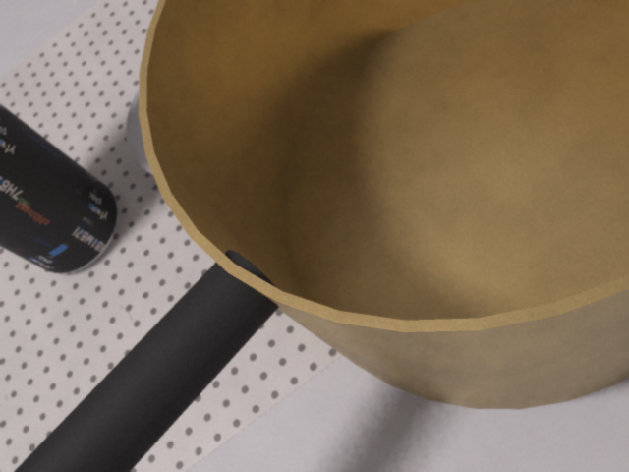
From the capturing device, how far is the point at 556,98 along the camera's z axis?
0.995ft

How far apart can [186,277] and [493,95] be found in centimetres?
16.3

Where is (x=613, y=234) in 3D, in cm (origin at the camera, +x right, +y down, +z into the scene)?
(11.5, -0.1, 27.2)

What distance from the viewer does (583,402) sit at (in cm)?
25.7

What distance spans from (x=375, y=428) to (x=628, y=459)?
0.297 ft

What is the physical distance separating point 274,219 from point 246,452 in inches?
3.92

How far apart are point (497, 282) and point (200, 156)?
12.5 cm

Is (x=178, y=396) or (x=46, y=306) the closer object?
(x=178, y=396)

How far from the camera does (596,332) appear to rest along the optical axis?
0.181 metres

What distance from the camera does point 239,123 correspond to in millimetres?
294

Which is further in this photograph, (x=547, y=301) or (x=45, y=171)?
(x=45, y=171)

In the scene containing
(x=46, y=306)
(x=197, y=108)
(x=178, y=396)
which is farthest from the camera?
(x=46, y=306)

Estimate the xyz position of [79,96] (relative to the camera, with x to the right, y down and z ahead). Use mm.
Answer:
(-136, -80, 411)

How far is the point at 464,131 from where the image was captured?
312 mm

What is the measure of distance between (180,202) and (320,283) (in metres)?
0.108

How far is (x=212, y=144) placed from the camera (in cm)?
27.0

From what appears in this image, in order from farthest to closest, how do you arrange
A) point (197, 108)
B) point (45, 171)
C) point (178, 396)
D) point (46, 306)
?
1. point (46, 306)
2. point (45, 171)
3. point (197, 108)
4. point (178, 396)

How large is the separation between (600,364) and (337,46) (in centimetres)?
19.0

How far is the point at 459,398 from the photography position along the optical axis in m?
0.252

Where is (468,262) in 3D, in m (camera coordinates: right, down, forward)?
(0.062, 0.011, 0.288)

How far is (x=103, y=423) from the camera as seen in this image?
17.7 centimetres

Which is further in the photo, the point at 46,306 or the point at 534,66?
the point at 46,306

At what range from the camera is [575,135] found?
0.294m
